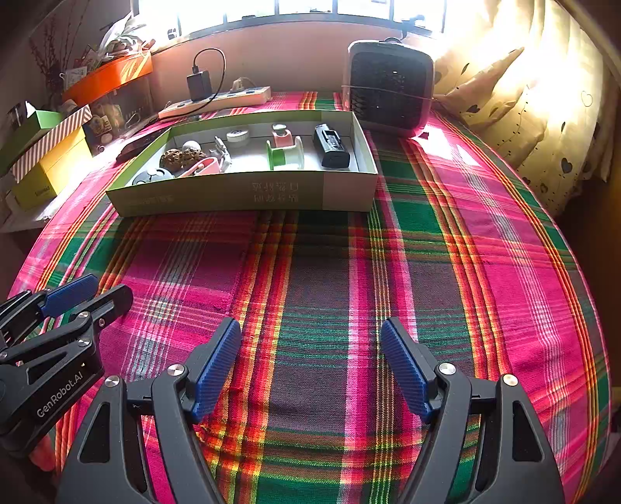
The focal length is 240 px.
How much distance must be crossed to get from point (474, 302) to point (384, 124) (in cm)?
24.4

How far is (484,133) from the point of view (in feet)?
1.36

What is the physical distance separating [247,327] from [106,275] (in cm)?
13.8

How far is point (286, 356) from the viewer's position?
4.48 inches

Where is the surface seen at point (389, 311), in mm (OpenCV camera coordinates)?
(46, 29, 128)

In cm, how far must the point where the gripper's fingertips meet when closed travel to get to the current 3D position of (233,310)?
4.4

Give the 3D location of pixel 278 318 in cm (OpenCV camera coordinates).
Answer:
(-1.6, 3.2, 12.7)

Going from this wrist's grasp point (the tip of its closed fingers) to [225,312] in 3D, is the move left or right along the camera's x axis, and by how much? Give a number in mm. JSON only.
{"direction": "left", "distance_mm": 48}

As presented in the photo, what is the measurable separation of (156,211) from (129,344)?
12.1cm

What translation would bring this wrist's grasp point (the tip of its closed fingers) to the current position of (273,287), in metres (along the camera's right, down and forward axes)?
(-0.022, -0.020, 0.010)

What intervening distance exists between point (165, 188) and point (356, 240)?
0.15 metres

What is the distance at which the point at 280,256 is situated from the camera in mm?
153

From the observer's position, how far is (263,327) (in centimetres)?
12.4

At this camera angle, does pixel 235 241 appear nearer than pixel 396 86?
Yes

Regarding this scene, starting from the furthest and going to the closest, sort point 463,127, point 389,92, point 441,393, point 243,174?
1. point 463,127
2. point 389,92
3. point 243,174
4. point 441,393

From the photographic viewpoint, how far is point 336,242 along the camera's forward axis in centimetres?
16.0

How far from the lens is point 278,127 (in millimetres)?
232

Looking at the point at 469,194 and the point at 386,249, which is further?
the point at 469,194

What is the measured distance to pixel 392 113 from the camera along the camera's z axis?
246 mm

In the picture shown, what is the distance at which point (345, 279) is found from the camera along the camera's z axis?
14.2 cm

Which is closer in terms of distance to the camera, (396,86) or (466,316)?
(466,316)

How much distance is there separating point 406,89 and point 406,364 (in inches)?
11.54

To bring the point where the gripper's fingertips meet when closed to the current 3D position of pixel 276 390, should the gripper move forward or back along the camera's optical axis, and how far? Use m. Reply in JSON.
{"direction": "back", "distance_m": 0.027}

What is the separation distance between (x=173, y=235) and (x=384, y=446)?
19.8 cm

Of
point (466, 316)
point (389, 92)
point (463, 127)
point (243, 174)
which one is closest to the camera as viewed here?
point (466, 316)

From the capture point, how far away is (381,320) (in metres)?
0.12

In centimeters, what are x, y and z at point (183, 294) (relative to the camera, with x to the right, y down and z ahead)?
(-8.0, 2.2, 13.6)
